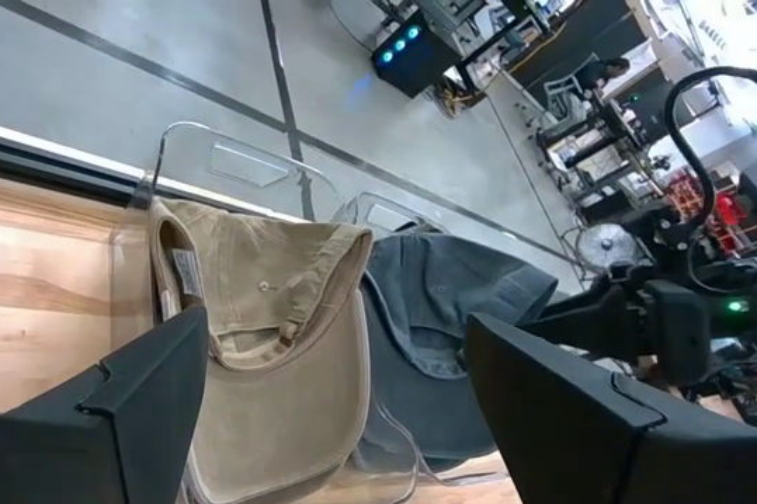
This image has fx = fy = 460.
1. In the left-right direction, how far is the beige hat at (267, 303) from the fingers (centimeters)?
My estimate is 4.9 cm to the left.
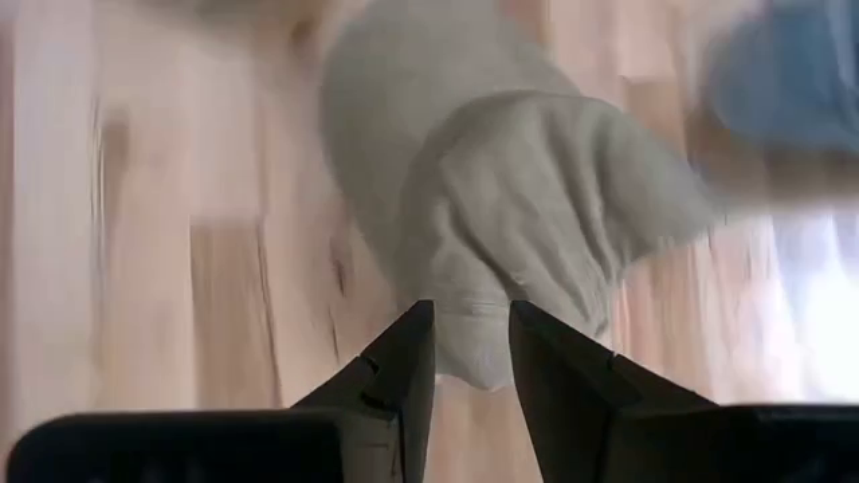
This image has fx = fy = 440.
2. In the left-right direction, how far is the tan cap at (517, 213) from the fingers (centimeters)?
My estimate is 2.7 cm to the right.
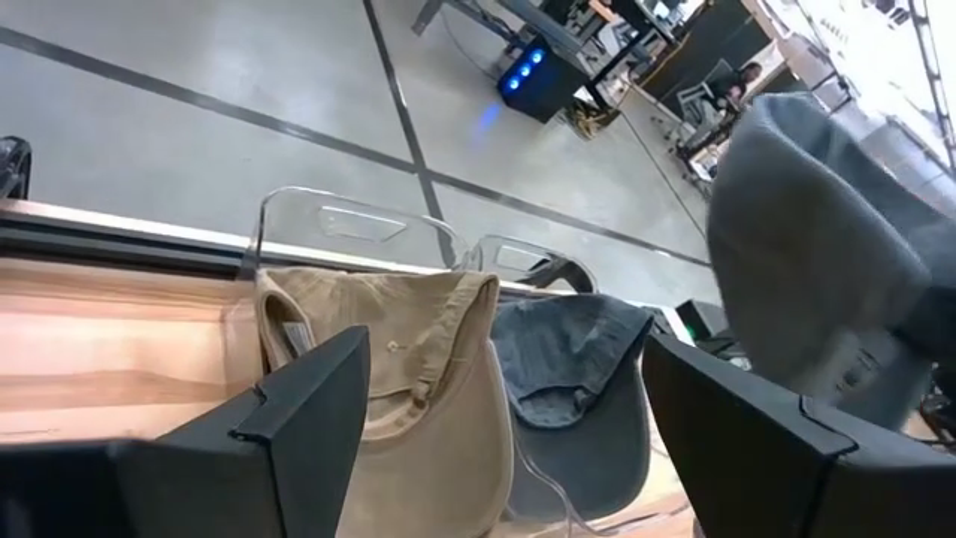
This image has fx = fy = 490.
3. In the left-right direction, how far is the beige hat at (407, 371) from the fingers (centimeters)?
My estimate is 7.0 cm to the left.
